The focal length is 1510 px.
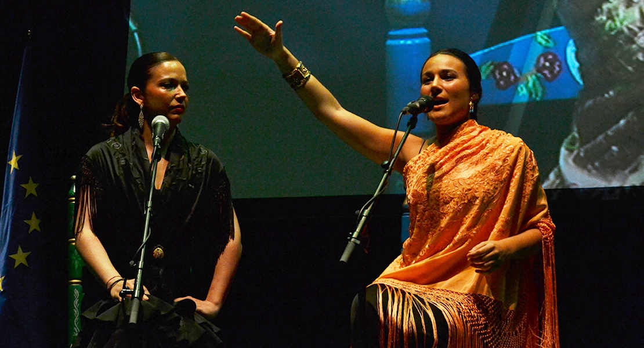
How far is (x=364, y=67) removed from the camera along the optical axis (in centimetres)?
739

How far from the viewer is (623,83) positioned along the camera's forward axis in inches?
259

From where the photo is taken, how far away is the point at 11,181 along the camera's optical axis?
289 inches

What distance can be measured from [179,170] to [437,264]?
106cm

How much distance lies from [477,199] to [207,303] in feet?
3.16

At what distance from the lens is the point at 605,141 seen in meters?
6.56

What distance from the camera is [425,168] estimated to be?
4949mm

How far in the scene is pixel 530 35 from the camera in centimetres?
695

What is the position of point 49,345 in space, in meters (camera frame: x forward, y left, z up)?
(7.21, 1.30, -0.82)

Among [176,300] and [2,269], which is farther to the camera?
[2,269]

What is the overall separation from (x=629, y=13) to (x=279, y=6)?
1831mm

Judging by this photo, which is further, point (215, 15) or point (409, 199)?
point (215, 15)

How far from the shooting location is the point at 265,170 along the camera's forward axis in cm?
750

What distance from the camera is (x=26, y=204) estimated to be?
7.32 meters

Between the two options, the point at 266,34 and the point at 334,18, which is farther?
the point at 334,18

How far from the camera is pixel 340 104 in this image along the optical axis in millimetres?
7418

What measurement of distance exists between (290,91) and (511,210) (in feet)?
10.2

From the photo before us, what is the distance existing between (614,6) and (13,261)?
3.03 m

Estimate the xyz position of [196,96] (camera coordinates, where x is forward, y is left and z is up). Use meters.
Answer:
(7.69, 0.64, 0.39)

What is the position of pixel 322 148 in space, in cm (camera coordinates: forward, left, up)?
(748, 0, 13)

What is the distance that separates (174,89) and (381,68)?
7.21ft
